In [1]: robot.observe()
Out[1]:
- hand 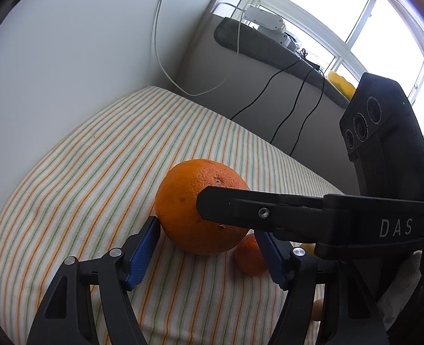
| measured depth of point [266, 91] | 38.9cm. |
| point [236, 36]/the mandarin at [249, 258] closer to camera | The mandarin at [249, 258]. |
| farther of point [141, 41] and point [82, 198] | Point [141, 41]. |
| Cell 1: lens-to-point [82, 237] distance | 9.3cm. |
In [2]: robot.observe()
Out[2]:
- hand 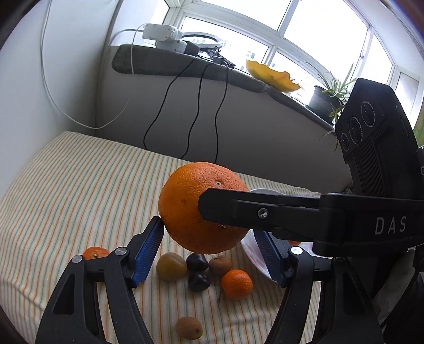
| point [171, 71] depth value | 34.2cm. |
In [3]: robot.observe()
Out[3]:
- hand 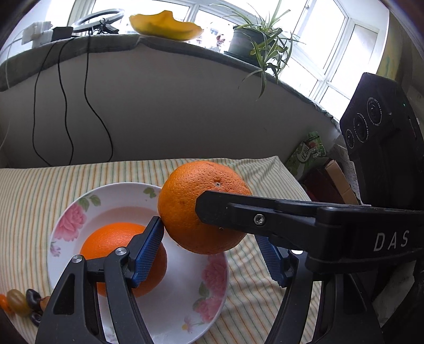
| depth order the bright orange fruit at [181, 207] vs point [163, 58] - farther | Point [163, 58]. |
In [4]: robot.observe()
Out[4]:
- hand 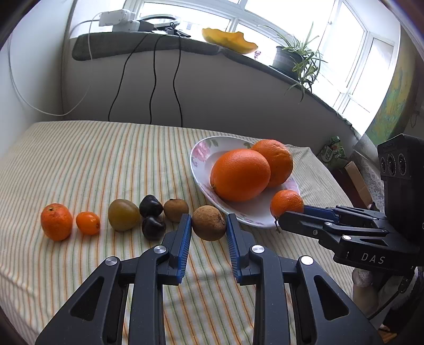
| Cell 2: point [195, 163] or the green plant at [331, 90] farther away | The green plant at [331, 90]. |
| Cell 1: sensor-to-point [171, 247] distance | 12.3cm. |
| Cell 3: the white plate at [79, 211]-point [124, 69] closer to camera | The white plate at [79, 211]. |
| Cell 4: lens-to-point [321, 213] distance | 14.5cm. |
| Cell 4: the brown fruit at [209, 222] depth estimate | 11.1cm. |
